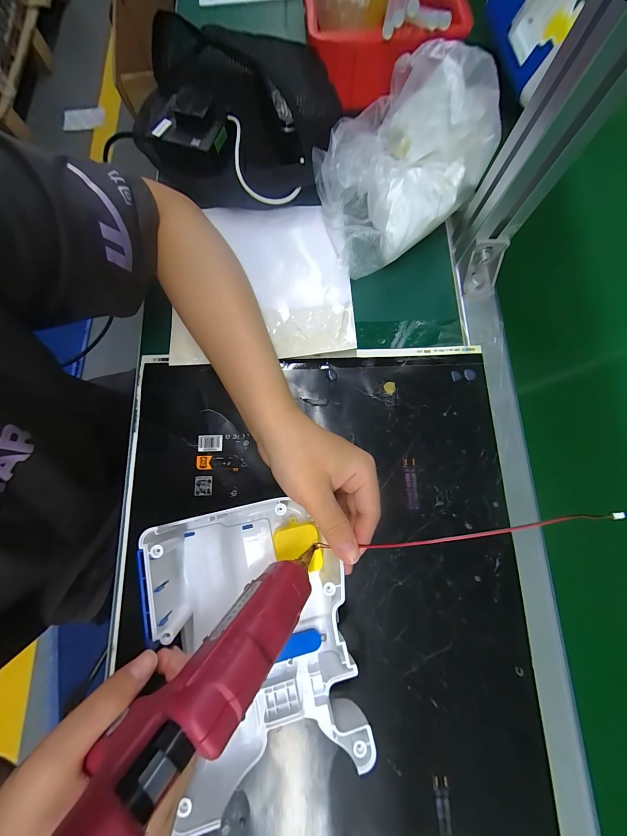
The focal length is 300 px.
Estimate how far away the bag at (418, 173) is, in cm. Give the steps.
Edges: (495, 63), (329, 237)
True size ≈ 25.0 cm
Size in the image = √((495 - 329)² + (237 - 63)²) = 240 px
Depth = focal length × true size / size in the image = 300 × 25.0 / 240 = 31.2 cm
